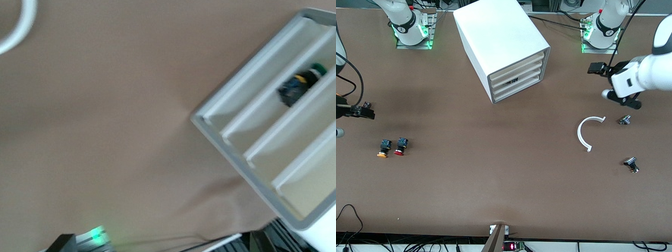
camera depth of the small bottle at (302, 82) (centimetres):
44.3
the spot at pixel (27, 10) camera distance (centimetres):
36.0
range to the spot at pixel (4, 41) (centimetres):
37.5
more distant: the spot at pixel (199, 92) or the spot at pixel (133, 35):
spot at pixel (199, 92)
